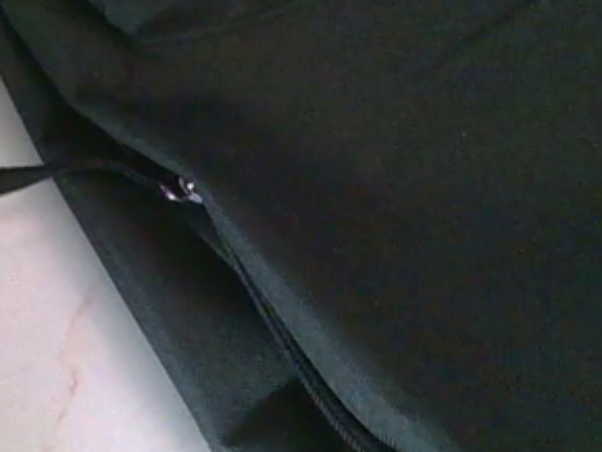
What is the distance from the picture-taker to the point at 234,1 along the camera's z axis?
213 millimetres

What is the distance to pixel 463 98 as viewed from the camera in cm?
25.0

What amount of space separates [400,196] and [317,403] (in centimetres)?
6.2

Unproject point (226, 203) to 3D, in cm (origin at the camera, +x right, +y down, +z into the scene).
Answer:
(-1.8, -0.5, 19.2)

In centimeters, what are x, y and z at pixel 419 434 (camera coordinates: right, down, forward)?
(2.7, 4.9, 19.4)

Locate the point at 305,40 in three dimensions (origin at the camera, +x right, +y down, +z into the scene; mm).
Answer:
(1, -50, 225)

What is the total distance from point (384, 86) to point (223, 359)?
8.9 cm

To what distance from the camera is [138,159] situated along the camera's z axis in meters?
0.203

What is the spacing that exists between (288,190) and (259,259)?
24 millimetres

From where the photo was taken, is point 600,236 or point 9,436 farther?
point 600,236

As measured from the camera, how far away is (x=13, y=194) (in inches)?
8.42

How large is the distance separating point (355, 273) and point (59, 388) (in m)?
0.084

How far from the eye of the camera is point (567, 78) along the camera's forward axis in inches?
10.67

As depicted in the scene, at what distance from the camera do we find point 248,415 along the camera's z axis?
0.214 m

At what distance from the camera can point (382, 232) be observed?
224mm

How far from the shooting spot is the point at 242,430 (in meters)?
0.214

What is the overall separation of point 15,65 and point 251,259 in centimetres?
7.7

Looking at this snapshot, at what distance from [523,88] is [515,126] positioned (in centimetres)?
1.2

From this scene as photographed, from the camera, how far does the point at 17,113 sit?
0.675 feet
